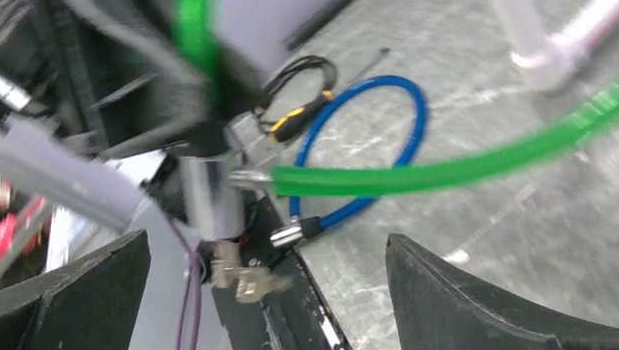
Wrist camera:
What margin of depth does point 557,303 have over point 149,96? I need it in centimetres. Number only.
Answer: 14.2
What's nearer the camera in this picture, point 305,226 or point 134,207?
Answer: point 305,226
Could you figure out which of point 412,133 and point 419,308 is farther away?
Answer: point 412,133
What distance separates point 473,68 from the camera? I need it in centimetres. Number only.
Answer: 48.9
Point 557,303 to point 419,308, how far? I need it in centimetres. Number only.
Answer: 26.1
